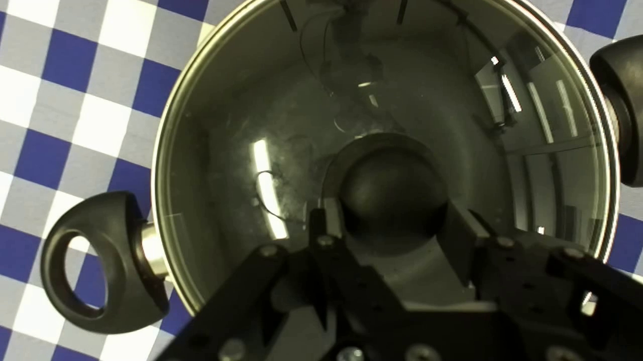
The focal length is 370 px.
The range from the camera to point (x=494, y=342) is 8.6 cm.
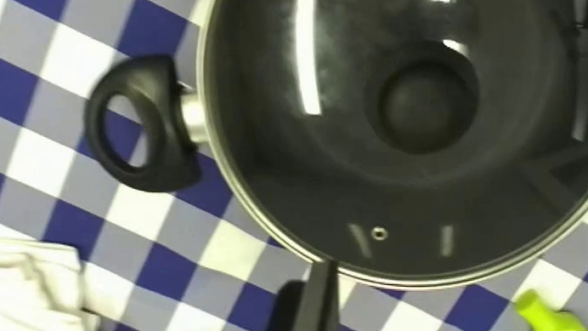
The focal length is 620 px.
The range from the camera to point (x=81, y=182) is 52.8 cm.
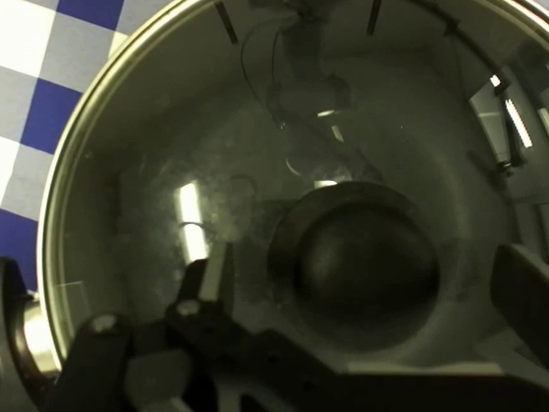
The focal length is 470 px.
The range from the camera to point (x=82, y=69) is 30.6 cm.
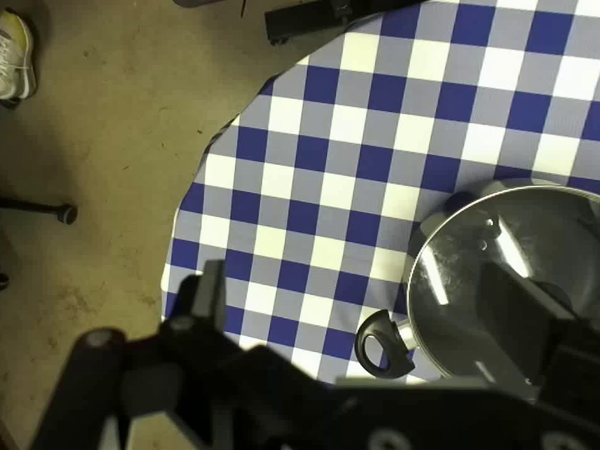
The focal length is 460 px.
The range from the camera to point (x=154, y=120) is 144.7 cm.
